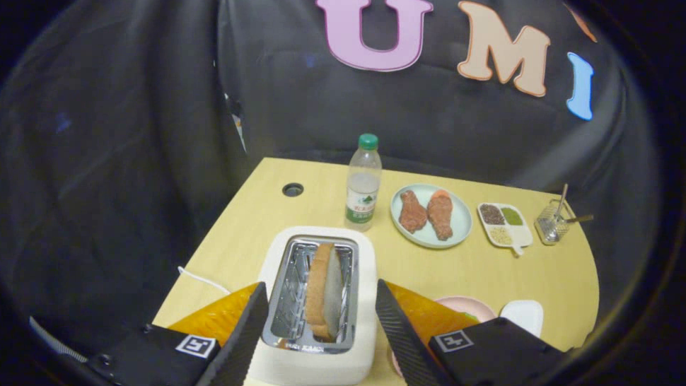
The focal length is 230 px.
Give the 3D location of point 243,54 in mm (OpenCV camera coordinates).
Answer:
(-295, -498, 545)

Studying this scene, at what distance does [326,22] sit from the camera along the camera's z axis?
1.668ft

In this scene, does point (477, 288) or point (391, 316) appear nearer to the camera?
point (391, 316)

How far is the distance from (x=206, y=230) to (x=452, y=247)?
760 mm

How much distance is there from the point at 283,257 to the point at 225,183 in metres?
0.59

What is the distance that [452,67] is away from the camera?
53.9 cm

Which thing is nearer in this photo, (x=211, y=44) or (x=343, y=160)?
(x=211, y=44)

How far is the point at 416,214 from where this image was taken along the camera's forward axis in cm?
51.7

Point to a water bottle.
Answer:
(363, 182)

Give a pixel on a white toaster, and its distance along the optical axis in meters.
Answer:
(318, 348), 0.159 meters

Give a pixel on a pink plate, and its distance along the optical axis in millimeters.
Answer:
[467,306], 317 millimeters

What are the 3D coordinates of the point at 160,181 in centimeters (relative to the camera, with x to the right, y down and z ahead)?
(-49.8, -3.9, 49.2)

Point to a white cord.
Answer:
[202, 279]

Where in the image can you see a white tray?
(523, 315)

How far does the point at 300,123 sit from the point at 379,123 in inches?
10.29

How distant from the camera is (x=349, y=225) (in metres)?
0.49

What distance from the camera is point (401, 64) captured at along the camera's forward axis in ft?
1.89

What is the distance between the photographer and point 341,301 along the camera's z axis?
0.689 ft

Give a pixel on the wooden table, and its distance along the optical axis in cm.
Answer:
(502,271), 40.0 cm

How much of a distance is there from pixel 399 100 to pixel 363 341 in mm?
703

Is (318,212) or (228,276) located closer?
(228,276)

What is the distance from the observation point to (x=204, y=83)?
509 millimetres

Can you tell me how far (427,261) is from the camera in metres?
0.43
